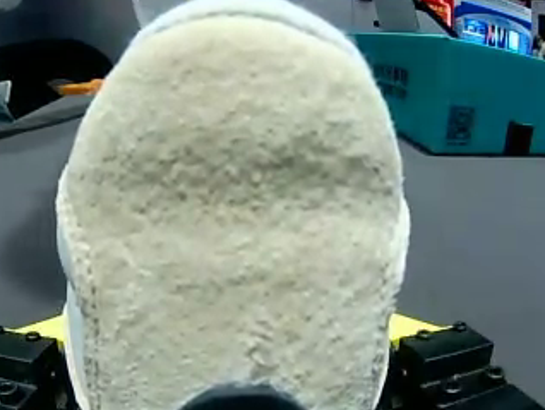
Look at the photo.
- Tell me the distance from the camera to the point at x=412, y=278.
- ~19.2 cm
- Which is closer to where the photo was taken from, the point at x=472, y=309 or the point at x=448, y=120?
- The point at x=472, y=309
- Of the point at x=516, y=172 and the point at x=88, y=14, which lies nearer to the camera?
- The point at x=516, y=172
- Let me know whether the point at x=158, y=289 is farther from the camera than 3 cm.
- Yes
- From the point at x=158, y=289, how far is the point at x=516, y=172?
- ~45.1 cm
